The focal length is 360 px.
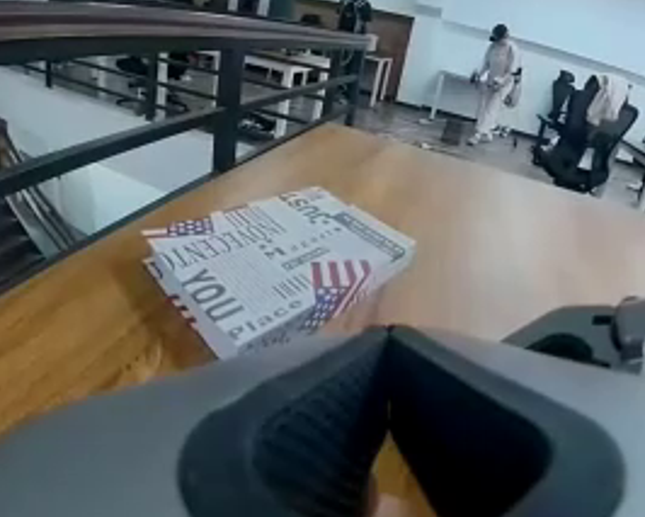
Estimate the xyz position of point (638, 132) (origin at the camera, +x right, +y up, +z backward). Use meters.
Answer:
(4.585, 1.544, -3.911)

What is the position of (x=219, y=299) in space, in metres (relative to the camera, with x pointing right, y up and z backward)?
(-0.083, -0.035, -0.305)

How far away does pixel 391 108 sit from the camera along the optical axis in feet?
16.271

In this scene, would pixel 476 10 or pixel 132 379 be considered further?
pixel 476 10

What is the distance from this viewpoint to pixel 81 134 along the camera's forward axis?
2.791 m

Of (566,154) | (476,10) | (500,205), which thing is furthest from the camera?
(476,10)

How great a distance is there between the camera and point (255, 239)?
383 mm

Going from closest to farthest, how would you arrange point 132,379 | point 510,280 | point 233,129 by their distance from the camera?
point 132,379, point 510,280, point 233,129

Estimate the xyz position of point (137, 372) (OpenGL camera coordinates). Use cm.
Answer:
(-13.7, -9.0, -27.4)

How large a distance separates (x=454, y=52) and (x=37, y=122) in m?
5.232

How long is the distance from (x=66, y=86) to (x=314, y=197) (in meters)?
3.975

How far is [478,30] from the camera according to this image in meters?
4.138

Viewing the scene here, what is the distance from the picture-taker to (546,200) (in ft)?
2.416

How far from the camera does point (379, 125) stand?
402.9 cm

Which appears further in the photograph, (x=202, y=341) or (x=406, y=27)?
(x=406, y=27)

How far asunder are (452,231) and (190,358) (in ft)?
1.336

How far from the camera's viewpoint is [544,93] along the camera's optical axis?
166.96 inches

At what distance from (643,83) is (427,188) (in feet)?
18.331

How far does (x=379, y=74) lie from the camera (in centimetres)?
479.6

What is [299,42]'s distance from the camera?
104.1 centimetres

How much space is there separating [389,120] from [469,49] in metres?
1.756

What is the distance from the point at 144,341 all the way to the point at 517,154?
4656mm

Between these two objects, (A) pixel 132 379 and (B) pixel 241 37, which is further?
(B) pixel 241 37
